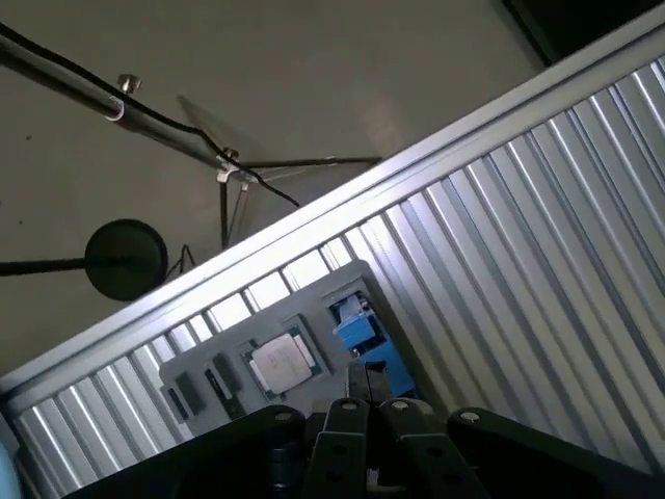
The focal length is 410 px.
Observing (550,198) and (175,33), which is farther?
(175,33)

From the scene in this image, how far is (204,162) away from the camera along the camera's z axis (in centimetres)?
120.1

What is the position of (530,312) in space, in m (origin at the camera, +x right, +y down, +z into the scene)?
(0.173, 0.050, 0.357)

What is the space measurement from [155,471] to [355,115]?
1202 millimetres

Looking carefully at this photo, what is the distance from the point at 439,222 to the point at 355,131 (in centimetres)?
89.1

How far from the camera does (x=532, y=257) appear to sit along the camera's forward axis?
1.178 feet

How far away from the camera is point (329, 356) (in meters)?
0.344

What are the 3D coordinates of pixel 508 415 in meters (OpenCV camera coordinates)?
(0.155, 0.141, 0.359)

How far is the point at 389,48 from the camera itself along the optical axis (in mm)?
1201

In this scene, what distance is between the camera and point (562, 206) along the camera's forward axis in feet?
1.177

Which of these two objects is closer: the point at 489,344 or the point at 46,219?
the point at 489,344

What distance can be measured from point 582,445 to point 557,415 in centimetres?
3.5

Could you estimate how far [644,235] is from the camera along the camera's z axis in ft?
1.153

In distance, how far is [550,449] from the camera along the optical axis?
9.4 cm

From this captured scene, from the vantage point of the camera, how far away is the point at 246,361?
1.145 feet

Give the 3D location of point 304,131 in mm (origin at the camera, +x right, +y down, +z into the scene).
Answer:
(-79, -361, 1202)

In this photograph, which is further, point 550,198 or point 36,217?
point 36,217

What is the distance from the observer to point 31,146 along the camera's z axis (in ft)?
4.077

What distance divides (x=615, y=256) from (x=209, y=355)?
0.363 metres

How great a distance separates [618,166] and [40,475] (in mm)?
580

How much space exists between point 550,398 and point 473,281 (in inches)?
4.80
